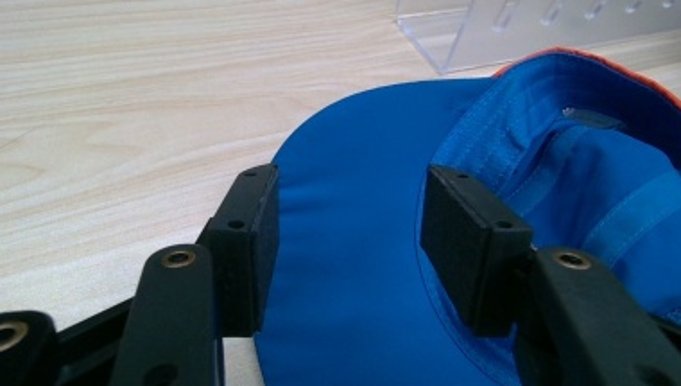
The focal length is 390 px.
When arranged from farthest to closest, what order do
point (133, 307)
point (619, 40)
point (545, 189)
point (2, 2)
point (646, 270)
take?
point (619, 40), point (2, 2), point (545, 189), point (646, 270), point (133, 307)

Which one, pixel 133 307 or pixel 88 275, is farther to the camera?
pixel 88 275

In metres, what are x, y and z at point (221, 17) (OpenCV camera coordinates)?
(-0.079, -0.116, 0.254)

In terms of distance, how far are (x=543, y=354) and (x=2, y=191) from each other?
0.203m

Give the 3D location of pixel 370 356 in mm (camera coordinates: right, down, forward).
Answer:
(11, 59, 139)

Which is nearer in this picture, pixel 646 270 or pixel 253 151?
pixel 646 270

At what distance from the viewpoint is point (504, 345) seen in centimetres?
14.0

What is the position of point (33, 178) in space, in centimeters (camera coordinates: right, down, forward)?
(-13.5, -0.6, 16.4)

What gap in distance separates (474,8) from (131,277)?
214 millimetres

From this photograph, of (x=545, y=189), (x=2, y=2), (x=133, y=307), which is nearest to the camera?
(x=133, y=307)

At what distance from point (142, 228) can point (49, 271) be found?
3.6cm

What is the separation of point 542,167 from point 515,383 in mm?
102

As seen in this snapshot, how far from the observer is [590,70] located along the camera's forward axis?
185mm

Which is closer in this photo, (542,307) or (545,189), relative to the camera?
(542,307)

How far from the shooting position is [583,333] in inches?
2.19

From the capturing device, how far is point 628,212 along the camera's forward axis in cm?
15.1

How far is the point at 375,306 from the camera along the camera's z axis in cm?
14.9

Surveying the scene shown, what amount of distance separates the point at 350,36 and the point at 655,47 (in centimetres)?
24.5

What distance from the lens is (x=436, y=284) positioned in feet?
0.515

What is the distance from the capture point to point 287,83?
224 mm

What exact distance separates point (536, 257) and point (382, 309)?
8.5 cm

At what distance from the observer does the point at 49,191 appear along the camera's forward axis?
0.162 m

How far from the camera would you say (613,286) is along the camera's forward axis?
0.216ft
